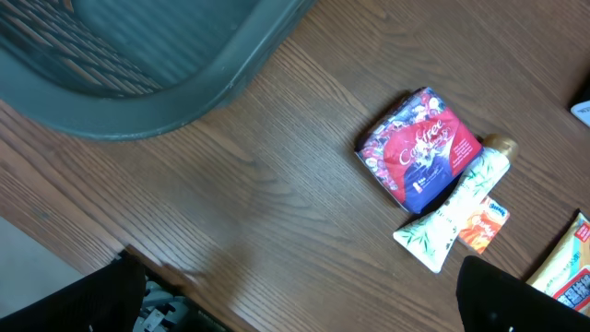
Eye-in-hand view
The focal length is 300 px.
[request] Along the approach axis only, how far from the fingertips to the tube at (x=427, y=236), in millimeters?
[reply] 251 millimeters along the approach axis.
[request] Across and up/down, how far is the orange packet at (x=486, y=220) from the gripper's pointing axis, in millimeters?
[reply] Move 272 millimeters to the right and 185 millimeters down.
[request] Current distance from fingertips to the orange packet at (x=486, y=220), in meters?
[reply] 0.431 meters away.
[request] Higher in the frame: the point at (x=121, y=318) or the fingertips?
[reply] In the frame, the fingertips appear higher than the point at (x=121, y=318).
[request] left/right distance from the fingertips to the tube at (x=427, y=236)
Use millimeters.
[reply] Close to 177 millimeters to the right.
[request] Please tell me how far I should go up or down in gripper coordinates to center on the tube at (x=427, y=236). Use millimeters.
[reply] In gripper coordinates, the vertical correction needed to align with the tube at (x=427, y=236) is 190 millimeters down.
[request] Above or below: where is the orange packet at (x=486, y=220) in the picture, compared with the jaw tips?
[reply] In the picture, the orange packet at (x=486, y=220) is above the jaw tips.
